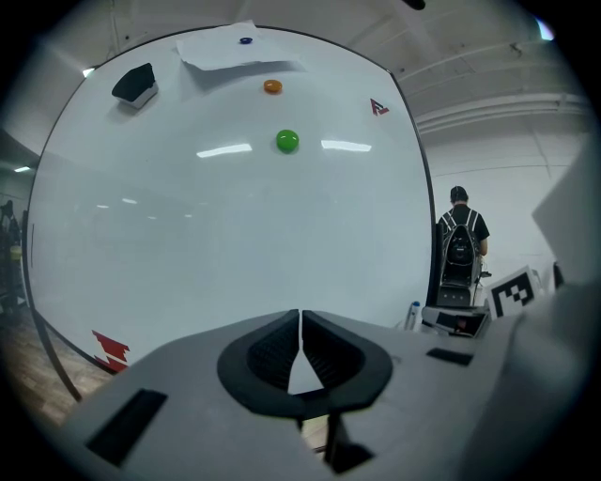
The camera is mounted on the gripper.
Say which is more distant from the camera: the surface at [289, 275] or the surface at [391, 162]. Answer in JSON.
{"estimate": "surface at [391, 162]"}
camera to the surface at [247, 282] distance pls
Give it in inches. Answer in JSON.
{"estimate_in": 6.1}
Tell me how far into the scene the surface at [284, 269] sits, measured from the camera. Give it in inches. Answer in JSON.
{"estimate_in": 6.5}
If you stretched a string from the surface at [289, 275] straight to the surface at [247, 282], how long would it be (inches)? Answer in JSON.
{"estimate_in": 2.0}
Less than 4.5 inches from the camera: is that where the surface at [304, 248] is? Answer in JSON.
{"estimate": false}
